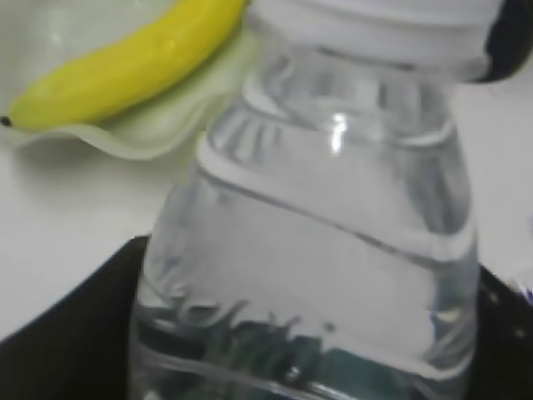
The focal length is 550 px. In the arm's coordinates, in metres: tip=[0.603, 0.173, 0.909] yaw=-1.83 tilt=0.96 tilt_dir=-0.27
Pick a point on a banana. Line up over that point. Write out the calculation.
Banana: at (112, 78)
Spot straight below the gripper: (278, 386)
Error right in the picture ≈ -0.086 m
Error up in the picture ≈ 0.138 m
Picture right, in the arm's axes = (cos(yaw), sin(yaw)) = (cos(-1.83), sin(-1.83)) = (-0.256, -0.967)
Picture up, in the arm's axes = (-sin(yaw), cos(yaw)) = (0.967, -0.256)
Move = error right × picture right + error up × picture up = -0.086 × (-0.256, -0.967) + 0.138 × (0.967, -0.256) = (0.155, 0.048) m
New position = tip + move = (0.603, 0.173) + (0.155, 0.048) = (0.758, 0.221) m
Distance to move = √(0.155² + 0.048²) = 0.162 m
Lined up to begin with (within 0.02 m)? 0.162 ≥ 0.02, so no
